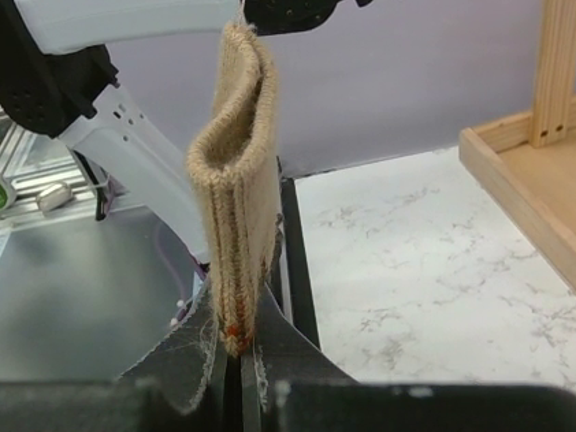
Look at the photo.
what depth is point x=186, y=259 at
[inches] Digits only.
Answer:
29.8
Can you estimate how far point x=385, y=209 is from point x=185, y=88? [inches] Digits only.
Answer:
13.5
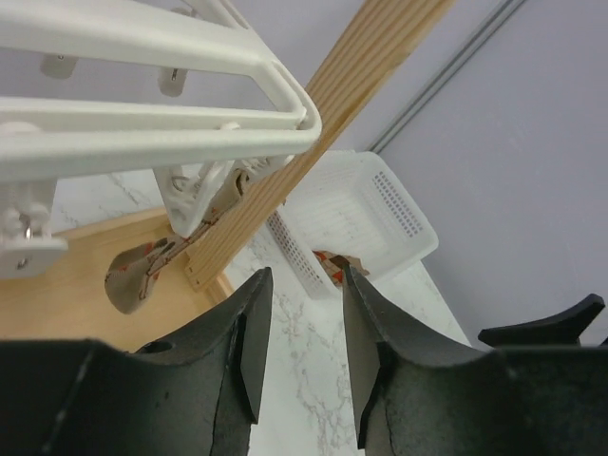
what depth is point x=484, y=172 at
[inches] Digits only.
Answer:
32.5
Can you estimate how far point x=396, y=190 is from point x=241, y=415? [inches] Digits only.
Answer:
31.3
